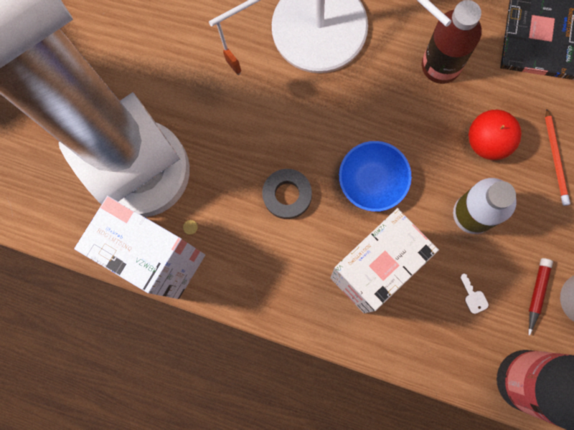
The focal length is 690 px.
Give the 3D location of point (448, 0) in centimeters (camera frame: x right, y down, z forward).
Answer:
(22.2, -29.5, 94.6)

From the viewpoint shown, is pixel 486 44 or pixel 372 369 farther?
pixel 486 44

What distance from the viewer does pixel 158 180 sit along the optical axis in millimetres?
877

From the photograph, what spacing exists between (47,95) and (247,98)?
39.7cm

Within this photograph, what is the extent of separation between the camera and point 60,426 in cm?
159.1

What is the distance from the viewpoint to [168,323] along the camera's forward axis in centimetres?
162.0

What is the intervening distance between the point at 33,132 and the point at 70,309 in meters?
0.792

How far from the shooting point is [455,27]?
79.3 centimetres

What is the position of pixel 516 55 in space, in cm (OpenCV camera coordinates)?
(30.4, -21.2, 91.5)

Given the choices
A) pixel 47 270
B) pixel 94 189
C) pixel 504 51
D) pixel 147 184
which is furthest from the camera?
pixel 47 270

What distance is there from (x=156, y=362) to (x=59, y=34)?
1170 mm

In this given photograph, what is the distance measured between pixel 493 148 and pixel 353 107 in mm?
191

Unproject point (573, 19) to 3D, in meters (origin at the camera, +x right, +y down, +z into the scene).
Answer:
(0.383, -0.261, 0.920)

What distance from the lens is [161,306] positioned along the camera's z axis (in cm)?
162.7

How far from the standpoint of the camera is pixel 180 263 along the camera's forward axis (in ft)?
2.595

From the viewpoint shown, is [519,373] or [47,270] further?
[47,270]

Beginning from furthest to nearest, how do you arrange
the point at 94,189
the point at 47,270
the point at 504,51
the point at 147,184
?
the point at 47,270, the point at 504,51, the point at 147,184, the point at 94,189

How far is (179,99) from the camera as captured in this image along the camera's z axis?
0.937 metres

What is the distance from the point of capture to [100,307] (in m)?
1.631

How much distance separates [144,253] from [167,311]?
92.1cm

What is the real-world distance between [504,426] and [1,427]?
115.5 cm

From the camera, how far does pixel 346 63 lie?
3.042 feet

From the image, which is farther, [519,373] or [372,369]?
[372,369]
